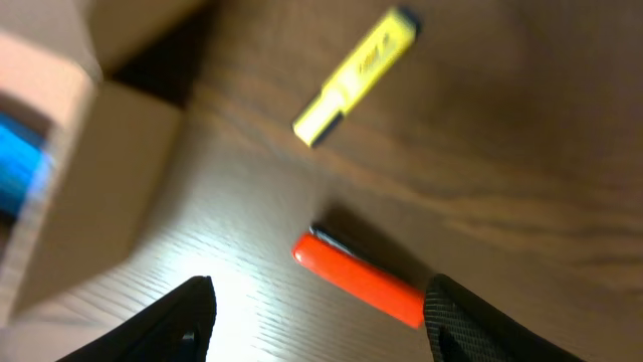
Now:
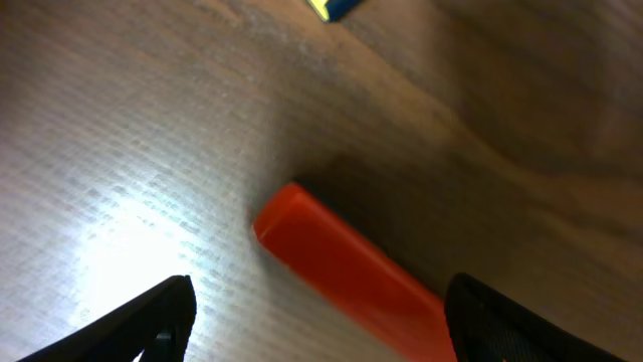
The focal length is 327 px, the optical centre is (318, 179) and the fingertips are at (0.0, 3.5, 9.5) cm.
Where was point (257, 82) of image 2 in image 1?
[283, 181]
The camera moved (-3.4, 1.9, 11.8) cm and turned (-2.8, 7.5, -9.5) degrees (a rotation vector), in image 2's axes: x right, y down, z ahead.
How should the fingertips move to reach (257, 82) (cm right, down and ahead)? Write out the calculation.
Match in image 1: (283, 181)
Lens distortion: small
Corrected for the turn = (283, 181) rotated by (2.8, -7.5, 9.5) degrees = (240, 155)
Disparity in y = 155 - 82 = 73 px
Pixels from centre = 155 - 179 = -24 px
Depth = (focal length · move down - pixels from centre · move ahead) / disparity = (327 · 1.9 - (-24) · 11.8) / 73 = (621.3 - (-283.2)) / 73 = 904.5 / 73 = 12.4 cm
Right of the camera = (x - centre x) · depth / focal length = (257 - 318) · 12.4 / 327 = -2.3 cm
Down from the camera = (y - centre y) · depth / focal length = (82 - 179) · 12.4 / 327 = -3.7 cm
Offset = (right, down, depth) - fingertips = (-2.3, -3.7, 12.4) - (0.0, 3.5, 9.5) = (-2.3, -7.2, 2.9) cm
Would the fingertips close on that exact spot? no
